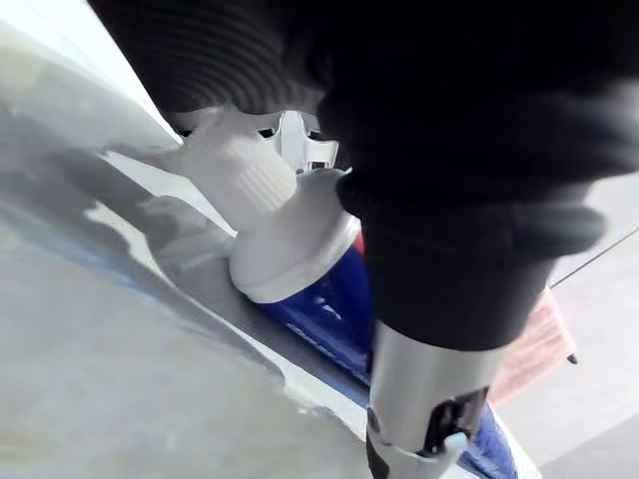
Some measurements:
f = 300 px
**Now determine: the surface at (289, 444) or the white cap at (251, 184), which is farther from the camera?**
The surface at (289, 444).

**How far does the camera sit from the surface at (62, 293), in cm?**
7.9 centimetres.

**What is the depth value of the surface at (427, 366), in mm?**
62 millimetres.

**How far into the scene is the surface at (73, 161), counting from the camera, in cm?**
8.7 centimetres.

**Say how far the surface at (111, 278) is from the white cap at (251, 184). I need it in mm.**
51 millimetres.

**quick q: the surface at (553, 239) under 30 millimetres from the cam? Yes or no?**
No.

